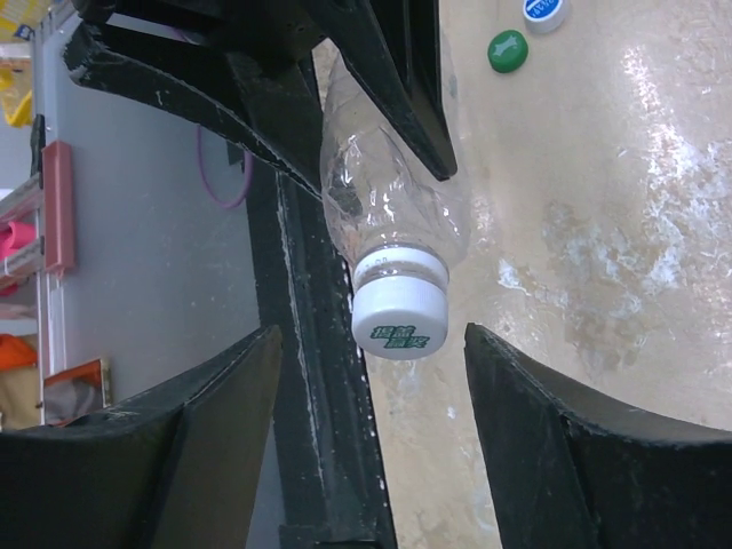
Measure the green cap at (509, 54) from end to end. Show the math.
Actual size ~ 3.1 cm
Edges: (498, 33), (516, 68)
Apparent size = sqrt((516 - 498)**2 + (68 - 33)**2) = 39 px
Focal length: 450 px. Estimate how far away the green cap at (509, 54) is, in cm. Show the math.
Distance from the camera = focal length * actual size / apparent size = 450 * 3.1 / 39 = 35.8 cm
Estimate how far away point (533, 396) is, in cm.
8.6
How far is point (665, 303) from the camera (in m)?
0.29
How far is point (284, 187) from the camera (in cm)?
46.1
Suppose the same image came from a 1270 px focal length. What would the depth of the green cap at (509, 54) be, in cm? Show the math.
Distance from the camera = focal length * actual size / apparent size = 1270 * 3.1 / 39 = 100.9 cm
